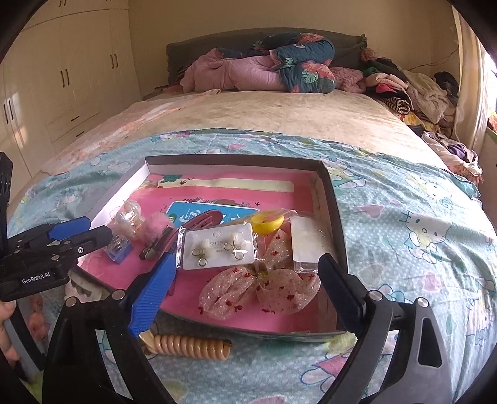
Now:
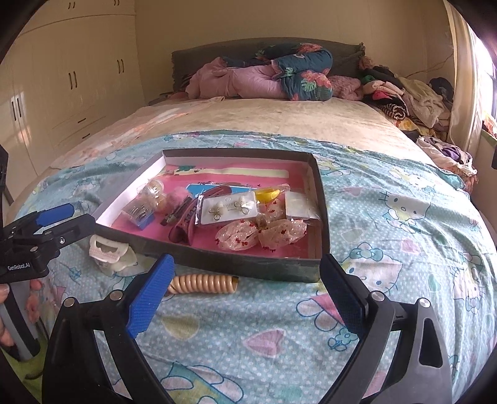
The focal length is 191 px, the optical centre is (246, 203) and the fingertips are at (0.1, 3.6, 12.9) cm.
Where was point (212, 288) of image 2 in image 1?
[199, 354]
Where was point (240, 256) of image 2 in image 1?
[232, 328]
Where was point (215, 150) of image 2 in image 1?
[205, 156]
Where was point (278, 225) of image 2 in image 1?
[282, 282]
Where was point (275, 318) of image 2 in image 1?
[275, 388]
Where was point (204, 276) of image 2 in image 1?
[189, 339]
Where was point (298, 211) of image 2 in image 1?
[309, 253]
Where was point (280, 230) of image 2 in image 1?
[285, 295]
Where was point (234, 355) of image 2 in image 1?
out of view
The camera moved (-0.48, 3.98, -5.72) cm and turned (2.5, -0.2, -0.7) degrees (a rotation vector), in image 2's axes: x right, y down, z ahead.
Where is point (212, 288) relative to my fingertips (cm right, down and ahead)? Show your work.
Same point in image 1: (199, 354)
Lens distortion: too large to triangulate
Depth ≈ 15.6 cm
Right of the camera ≈ -3.1 cm
Down from the camera ≈ 7.5 cm
Offset = (right, down, depth) − fingertips = (-3.1, 7.5, 15.6) − (0.1, 3.6, 12.9) = (-3.2, 3.9, 2.7) cm
Between the fingers? no
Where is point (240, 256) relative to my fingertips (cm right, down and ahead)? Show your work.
Same point in image 1: (232, 328)
Lens distortion: too large to triangulate
Depth ≈ 15.4 cm
Right of the camera = (x − centre x) × depth / focal length = (240 − 246) × 15.4 / 191 = -0.5 cm
Down from the camera = (y − centre y) × depth / focal length = (256 − 203) × 15.4 / 191 = 4.3 cm
Offset = (right, down, depth) − fingertips = (-0.5, 4.3, 15.4) − (0.1, 3.6, 12.9) = (-0.6, 0.7, 2.5) cm
Between the fingers? no
